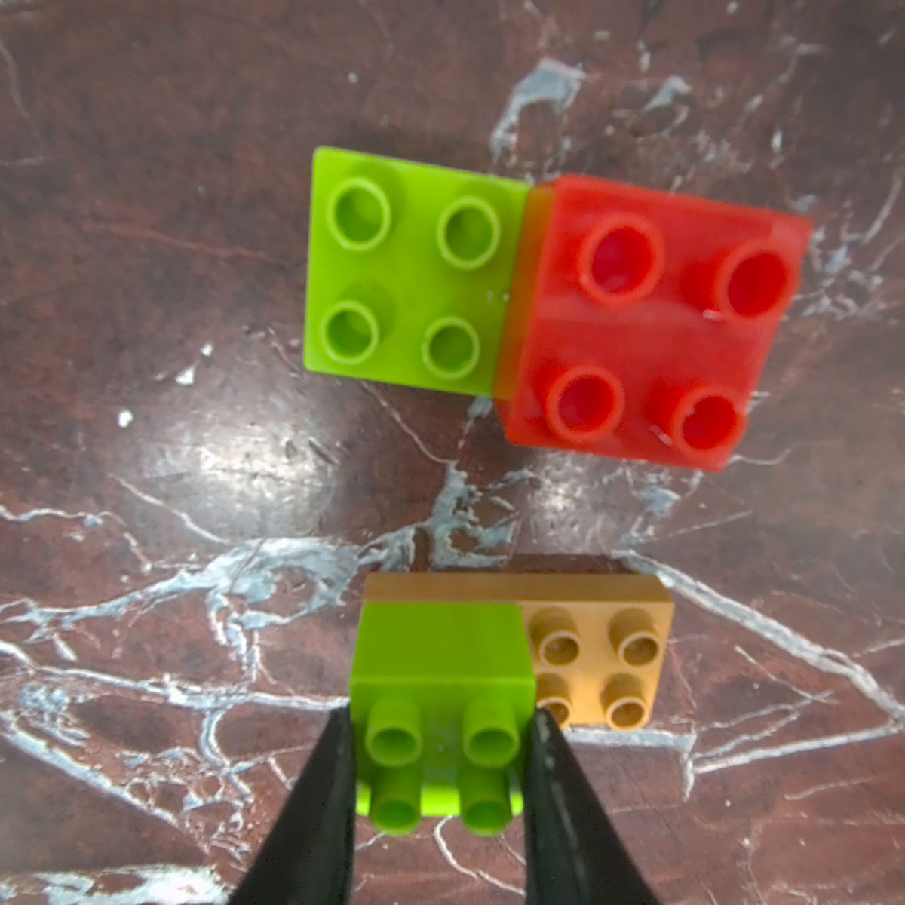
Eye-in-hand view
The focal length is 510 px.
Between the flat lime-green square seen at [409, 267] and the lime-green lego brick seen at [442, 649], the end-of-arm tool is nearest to the lime-green lego brick.
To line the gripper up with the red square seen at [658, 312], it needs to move 27 mm right.
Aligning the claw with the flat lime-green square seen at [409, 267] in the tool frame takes 5 mm left and 75 mm up.
